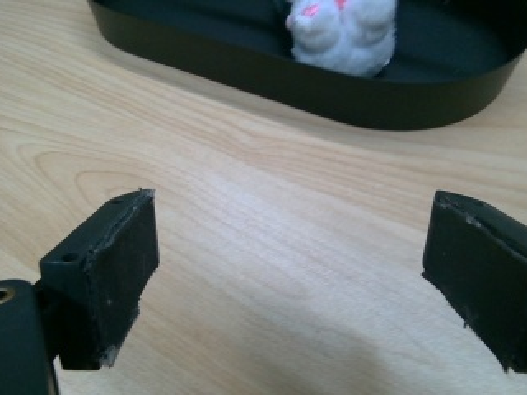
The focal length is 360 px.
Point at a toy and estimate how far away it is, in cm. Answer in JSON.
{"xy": [345, 28], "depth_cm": 17.1}
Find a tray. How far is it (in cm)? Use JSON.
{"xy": [407, 102], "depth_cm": 17.0}
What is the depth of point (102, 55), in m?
0.241
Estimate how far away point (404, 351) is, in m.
0.122
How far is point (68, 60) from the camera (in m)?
0.240
